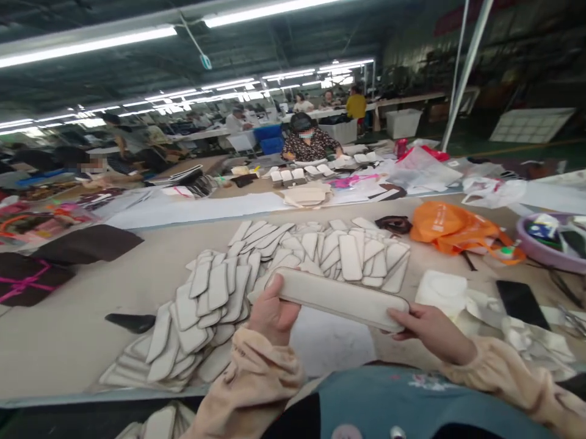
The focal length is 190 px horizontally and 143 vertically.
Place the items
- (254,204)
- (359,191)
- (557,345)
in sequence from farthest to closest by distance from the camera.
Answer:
(254,204)
(359,191)
(557,345)

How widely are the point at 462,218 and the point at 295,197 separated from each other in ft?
2.824

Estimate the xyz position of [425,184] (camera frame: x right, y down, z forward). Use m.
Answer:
(0.819, -0.285, 1.059)

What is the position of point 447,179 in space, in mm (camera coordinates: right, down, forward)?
(948, -324, 1032)

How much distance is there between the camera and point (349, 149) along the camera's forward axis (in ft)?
7.360

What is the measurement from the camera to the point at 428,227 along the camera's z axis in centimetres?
67.4

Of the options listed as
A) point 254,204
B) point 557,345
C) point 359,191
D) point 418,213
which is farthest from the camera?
point 254,204

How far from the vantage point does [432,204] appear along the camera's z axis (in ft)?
2.470

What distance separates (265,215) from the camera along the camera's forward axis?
1.192 metres

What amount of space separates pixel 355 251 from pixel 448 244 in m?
0.340

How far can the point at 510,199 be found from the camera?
0.772 metres

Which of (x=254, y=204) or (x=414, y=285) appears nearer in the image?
(x=414, y=285)

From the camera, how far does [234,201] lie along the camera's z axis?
145.8cm

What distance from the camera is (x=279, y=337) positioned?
0.279 m

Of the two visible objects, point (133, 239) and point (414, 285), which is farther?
point (133, 239)

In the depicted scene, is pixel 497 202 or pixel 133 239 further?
pixel 133 239

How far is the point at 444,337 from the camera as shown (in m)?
0.209

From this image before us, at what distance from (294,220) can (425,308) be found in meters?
0.849

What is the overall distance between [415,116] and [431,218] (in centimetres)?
474.2

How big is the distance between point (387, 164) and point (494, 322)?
53.37 inches

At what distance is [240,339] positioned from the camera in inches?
10.38

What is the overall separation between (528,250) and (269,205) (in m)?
1.230

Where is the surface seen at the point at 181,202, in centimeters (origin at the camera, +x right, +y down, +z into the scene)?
(-87.0, -17.5, 171.2)
